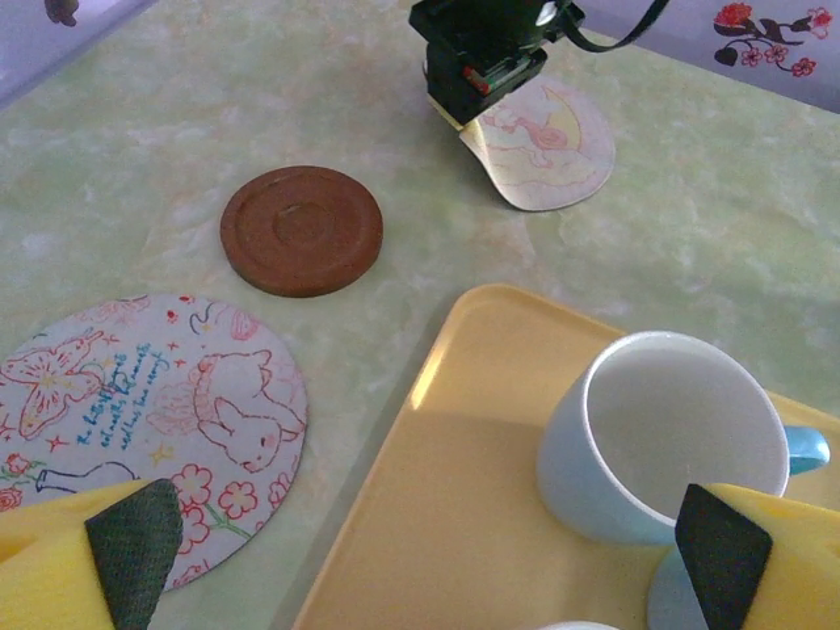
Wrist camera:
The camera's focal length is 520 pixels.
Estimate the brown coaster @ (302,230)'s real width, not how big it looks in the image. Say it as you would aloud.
Eleven centimetres.
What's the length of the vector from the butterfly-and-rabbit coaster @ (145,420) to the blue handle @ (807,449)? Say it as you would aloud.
Thirty-two centimetres.
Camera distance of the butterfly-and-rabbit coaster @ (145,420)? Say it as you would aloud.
Twenty-nine centimetres.
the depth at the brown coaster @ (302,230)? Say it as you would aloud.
Thirty-six centimetres.
